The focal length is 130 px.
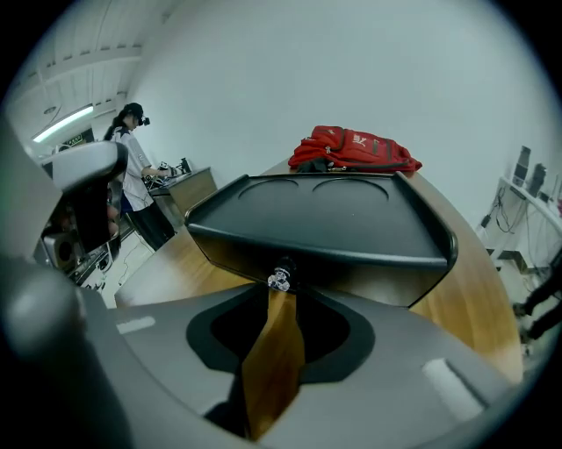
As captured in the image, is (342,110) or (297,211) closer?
(297,211)

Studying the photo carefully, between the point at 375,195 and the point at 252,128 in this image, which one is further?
the point at 252,128

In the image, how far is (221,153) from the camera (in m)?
1.023

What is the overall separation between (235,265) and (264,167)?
936 mm

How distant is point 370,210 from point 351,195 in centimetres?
2.6

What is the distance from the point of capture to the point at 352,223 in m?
0.107

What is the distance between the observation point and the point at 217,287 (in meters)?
0.141

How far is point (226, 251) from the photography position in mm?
129

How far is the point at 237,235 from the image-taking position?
11.6 centimetres

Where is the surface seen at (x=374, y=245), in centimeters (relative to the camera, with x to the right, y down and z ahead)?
(7.1, 1.7, 8.8)

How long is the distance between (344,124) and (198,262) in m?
0.850

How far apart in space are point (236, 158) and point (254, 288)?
3.701ft

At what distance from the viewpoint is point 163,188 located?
923mm

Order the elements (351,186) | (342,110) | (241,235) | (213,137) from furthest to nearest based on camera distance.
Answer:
(213,137) > (342,110) > (351,186) > (241,235)

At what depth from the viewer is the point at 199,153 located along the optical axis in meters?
1.129

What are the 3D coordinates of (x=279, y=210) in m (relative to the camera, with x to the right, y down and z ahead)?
(-0.002, -0.012, 0.132)

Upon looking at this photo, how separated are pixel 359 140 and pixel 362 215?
1.534 ft

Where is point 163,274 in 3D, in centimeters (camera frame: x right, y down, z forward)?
(-19.2, 8.5, 16.6)

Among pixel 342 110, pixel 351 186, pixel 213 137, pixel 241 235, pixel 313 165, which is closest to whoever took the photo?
pixel 241 235

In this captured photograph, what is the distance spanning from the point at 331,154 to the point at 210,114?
107.0 centimetres

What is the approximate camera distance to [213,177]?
124.3 centimetres

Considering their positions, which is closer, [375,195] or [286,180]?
[375,195]

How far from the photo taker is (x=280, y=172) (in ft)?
1.642
